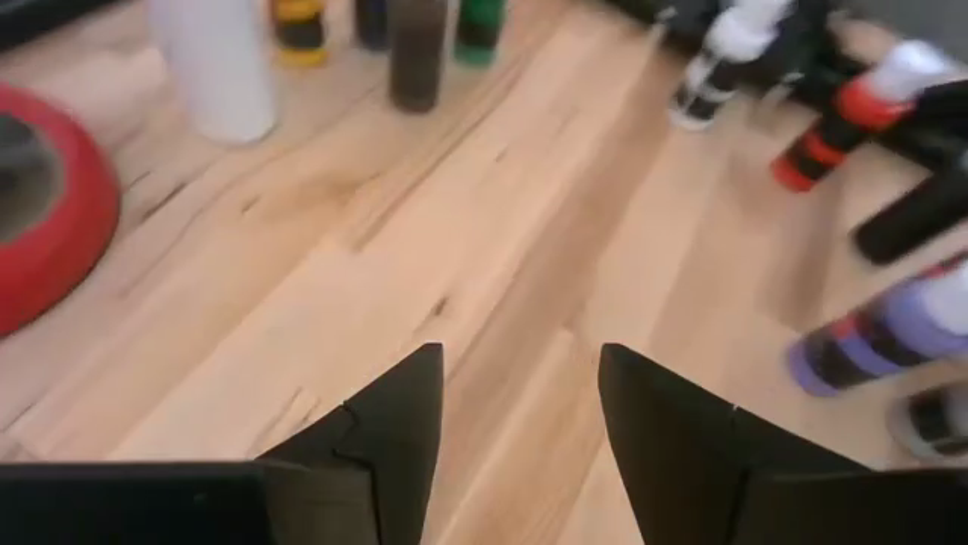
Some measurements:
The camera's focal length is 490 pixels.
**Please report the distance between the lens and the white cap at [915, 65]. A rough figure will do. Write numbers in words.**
twenty-seven centimetres

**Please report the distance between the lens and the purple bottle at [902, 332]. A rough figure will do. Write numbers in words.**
twenty-one centimetres

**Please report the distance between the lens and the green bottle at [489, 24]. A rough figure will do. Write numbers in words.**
thirty-three centimetres

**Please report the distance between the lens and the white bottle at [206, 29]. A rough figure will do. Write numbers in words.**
twenty-two centimetres

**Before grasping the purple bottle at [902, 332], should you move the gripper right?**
yes

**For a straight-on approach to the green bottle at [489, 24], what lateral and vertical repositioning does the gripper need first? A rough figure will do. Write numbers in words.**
left by one centimetre, up by ten centimetres

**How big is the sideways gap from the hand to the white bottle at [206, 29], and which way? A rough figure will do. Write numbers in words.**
left by fourteen centimetres

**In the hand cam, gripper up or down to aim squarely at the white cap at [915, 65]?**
up

